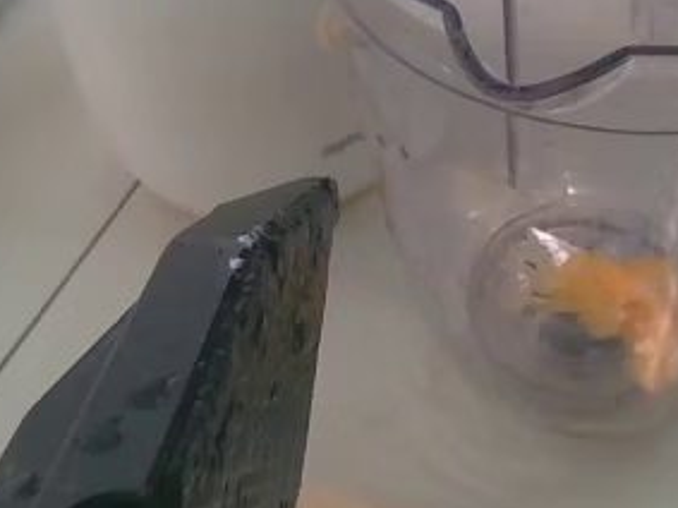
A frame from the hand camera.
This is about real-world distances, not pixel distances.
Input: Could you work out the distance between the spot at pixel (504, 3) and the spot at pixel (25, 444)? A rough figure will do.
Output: 23 cm
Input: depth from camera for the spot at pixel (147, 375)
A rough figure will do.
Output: 7 cm
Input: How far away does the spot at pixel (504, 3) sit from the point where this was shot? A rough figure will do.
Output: 27 cm
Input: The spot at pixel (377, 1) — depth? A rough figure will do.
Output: 15 cm
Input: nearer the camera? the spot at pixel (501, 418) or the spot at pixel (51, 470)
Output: The spot at pixel (51, 470)
